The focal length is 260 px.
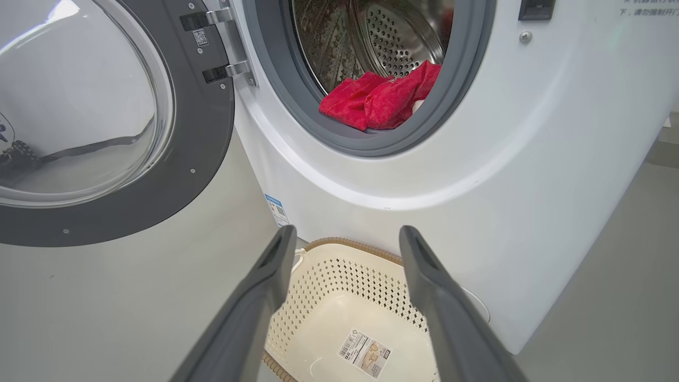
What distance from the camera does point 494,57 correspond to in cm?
20.6

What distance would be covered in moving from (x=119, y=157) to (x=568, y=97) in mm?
532

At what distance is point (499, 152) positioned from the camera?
234 mm

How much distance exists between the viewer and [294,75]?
0.422 meters

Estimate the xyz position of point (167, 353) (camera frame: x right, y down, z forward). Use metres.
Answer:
(-0.328, 0.312, 0.493)

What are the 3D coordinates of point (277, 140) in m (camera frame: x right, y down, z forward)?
(-0.109, -0.097, 0.479)

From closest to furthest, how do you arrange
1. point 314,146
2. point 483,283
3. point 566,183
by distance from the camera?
1. point 566,183
2. point 483,283
3. point 314,146

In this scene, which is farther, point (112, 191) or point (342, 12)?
point (342, 12)

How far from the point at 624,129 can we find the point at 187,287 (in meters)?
0.769

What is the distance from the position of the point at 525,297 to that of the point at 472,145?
195 millimetres

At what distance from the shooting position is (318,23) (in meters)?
0.498

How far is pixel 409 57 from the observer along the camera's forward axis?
596 mm

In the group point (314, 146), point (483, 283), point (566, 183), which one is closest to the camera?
point (566, 183)

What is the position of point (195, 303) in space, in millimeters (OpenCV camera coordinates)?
(-318, 248, 579)

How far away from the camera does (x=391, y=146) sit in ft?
1.061

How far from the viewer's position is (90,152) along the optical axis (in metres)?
0.366

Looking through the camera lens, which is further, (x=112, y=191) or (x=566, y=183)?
(x=112, y=191)

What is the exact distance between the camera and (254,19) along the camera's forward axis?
1.185 ft

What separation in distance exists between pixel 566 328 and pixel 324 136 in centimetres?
49.9

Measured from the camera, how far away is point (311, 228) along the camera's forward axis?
57.7 centimetres

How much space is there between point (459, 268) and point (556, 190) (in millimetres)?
168

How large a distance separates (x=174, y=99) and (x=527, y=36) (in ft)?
1.384
